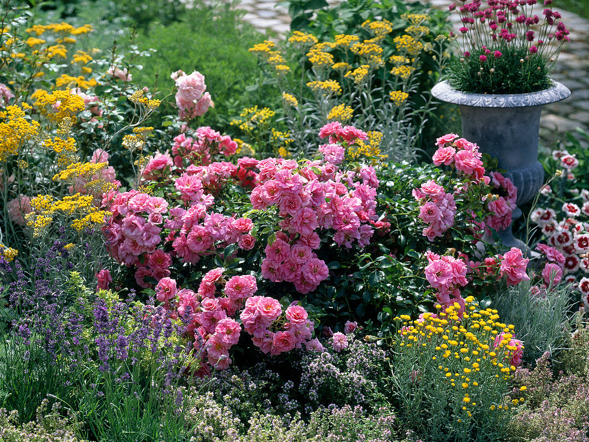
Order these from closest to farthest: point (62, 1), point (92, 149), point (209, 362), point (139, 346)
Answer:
point (139, 346) < point (209, 362) < point (92, 149) < point (62, 1)

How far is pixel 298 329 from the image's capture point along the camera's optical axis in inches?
108

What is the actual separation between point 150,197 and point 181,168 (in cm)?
75

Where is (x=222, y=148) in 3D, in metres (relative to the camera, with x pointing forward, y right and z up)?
(3.88, -0.49, 0.49)

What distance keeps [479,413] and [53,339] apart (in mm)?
1962

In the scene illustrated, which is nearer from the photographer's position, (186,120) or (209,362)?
(209,362)

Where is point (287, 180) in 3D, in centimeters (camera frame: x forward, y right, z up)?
(273, -3, 19)

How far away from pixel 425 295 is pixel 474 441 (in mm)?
752

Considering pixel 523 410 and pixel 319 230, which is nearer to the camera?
pixel 523 410

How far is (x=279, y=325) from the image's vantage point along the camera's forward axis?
2892mm

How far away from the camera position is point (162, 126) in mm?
4347

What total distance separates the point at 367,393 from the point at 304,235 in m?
0.84

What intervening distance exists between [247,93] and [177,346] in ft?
10.4

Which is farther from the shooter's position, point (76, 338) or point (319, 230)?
point (319, 230)

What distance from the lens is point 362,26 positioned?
15.2 ft

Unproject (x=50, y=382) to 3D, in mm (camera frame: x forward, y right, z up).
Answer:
(2505, -1069, -707)

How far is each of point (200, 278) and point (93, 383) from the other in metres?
0.85

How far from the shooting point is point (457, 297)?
309cm

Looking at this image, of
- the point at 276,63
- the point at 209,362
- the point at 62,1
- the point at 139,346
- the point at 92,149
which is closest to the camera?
the point at 139,346

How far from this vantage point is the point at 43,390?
250cm

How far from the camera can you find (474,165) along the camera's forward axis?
3.29m

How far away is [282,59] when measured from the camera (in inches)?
169

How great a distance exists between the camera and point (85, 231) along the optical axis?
10.6 ft
